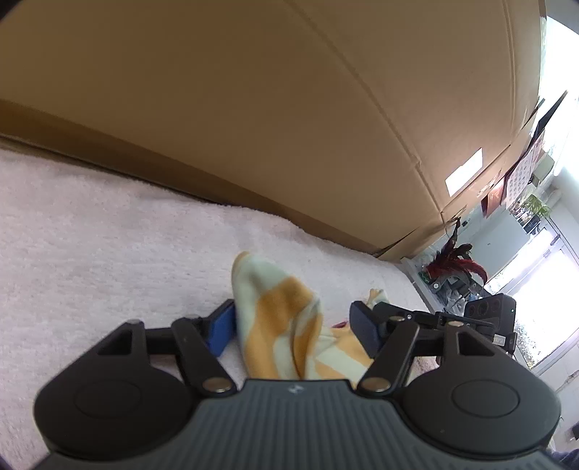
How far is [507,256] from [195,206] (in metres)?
1.327

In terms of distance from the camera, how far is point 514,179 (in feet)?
2.270

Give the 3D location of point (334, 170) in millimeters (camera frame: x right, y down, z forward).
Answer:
(37, -70, 264)

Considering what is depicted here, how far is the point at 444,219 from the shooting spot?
1.826 ft

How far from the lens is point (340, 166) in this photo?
26.4cm

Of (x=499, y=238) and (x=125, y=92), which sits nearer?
(x=125, y=92)

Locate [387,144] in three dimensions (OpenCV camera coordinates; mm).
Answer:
(92, -100, 258)

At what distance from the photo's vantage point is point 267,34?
0.128 metres

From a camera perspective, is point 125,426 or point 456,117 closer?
point 125,426

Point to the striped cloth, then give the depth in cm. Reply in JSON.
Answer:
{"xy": [286, 325], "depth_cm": 13.7}

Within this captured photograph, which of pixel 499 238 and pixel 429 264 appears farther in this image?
pixel 499 238

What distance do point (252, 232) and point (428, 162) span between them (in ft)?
0.809

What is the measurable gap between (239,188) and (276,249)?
6.4 centimetres

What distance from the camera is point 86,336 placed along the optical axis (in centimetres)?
8.2

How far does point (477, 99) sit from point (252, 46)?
279 millimetres

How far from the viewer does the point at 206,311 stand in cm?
14.3

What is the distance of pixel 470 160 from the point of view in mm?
359

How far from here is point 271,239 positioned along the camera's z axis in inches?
9.66
